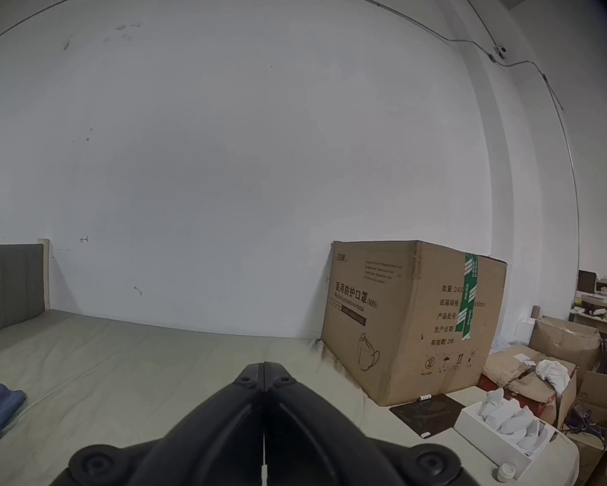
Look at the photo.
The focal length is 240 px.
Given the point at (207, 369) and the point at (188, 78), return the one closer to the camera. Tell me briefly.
Looks like the point at (207, 369).
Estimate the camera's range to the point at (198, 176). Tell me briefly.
Approximately 1.03 metres.
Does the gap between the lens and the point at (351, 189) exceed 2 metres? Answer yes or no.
No
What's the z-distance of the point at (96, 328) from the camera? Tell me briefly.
The depth is 0.72 metres.
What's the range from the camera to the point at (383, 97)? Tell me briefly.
1.32 metres or so.
